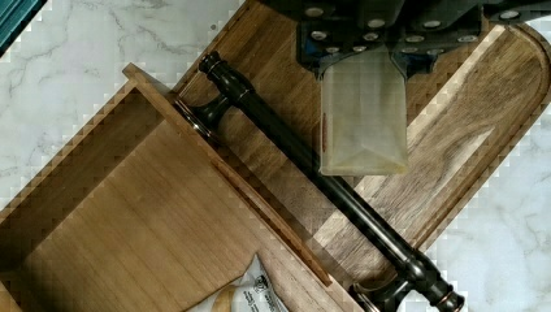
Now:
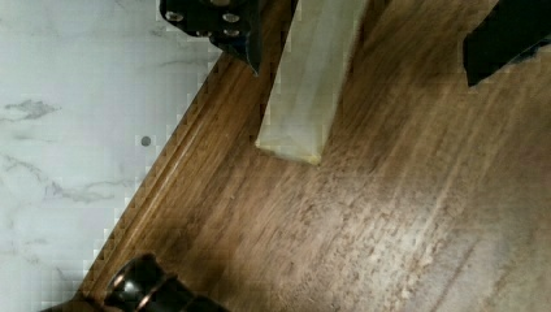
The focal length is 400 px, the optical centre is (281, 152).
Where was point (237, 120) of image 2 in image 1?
[261, 18]
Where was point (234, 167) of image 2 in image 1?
[256, 40]
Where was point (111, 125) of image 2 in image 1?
[196, 16]
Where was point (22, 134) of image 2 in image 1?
[149, 16]
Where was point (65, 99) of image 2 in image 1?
[174, 0]
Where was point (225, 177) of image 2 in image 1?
[251, 45]
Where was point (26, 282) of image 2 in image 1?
hidden
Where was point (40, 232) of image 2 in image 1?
[152, 66]
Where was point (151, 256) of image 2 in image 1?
[218, 54]
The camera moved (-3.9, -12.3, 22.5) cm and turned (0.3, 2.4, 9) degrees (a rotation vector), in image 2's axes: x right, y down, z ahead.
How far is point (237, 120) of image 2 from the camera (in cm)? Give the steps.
Same point in image 1: (261, 18)
Lens distortion: small
Without the rotation = (261, 18) rotated by (-0.3, -2.4, -9) degrees = (224, 26)
Shift in y = 26 − 120 = -94 px
Pixels from centre = 26 − 152 = -126 px
Depth = (focal length × move down − pixels from centre × move ahead) ÷ shift = (400 × (-12.3) − (-126) × 22.5) ÷ (-94) = (-4920 − (-2835)) ÷ (-94) = -2085 ÷ (-94) = 22.2 cm
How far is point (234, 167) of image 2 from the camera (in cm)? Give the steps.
Same point in image 1: (256, 40)
Lens distortion: small
Without the rotation = (256, 40) rotated by (-0.3, -2.4, -9) degrees = (222, 48)
Shift in y = 48 − 167 = -119 px
Pixels from centre = 48 − 152 = -104 px
Depth = (focal length × move down − pixels from centre × move ahead) ÷ shift = (400 × (-12.3) − (-104) × 22.5) ÷ (-119) = (-4920 − (-2340)) ÷ (-119) = -2580 ÷ (-119) = 21.7 cm
